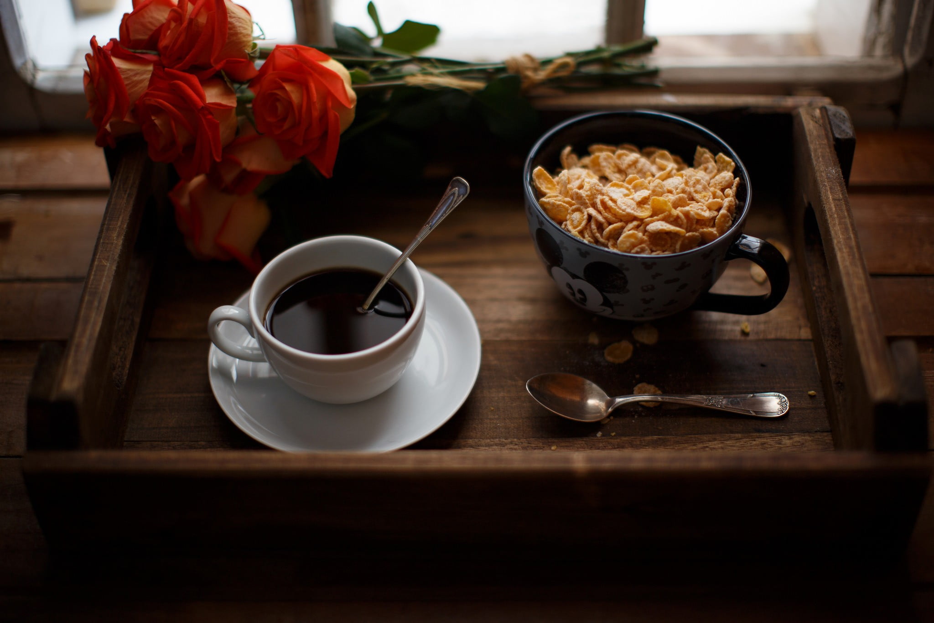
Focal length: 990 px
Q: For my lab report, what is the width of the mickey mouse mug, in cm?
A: 12.3 centimeters
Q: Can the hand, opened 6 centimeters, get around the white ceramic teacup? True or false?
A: false
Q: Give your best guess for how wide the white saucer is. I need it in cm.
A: 14.1 centimeters
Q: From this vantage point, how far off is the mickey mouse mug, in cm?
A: 53.8 centimeters
